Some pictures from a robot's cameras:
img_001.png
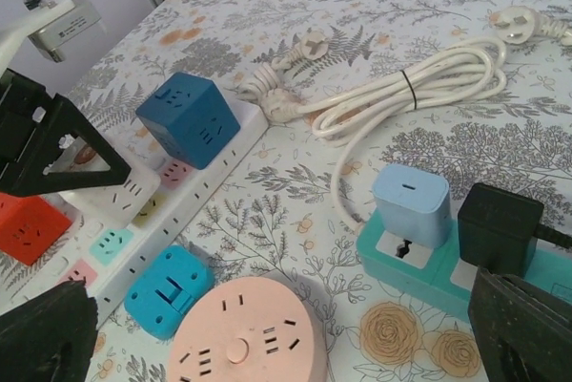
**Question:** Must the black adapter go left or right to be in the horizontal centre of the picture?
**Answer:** Left.

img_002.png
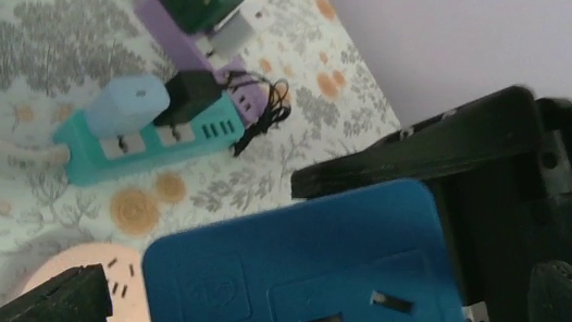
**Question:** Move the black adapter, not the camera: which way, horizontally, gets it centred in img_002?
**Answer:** Right.

